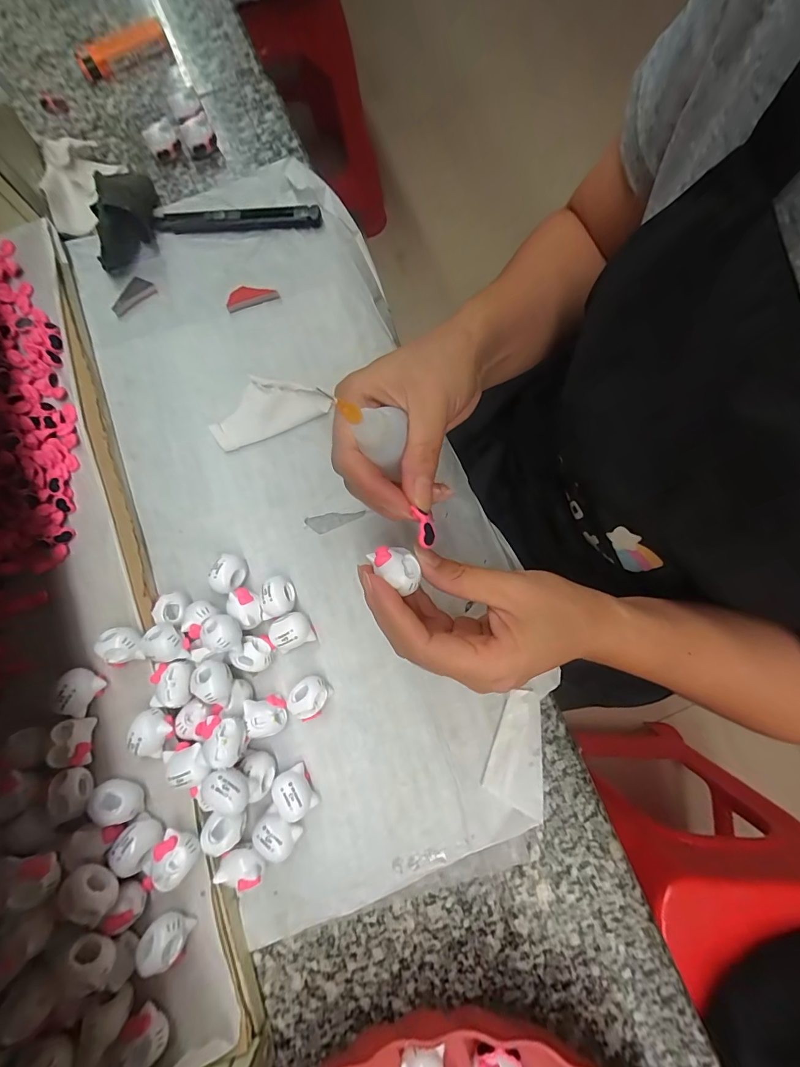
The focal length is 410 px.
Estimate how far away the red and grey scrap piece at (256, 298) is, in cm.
31.2
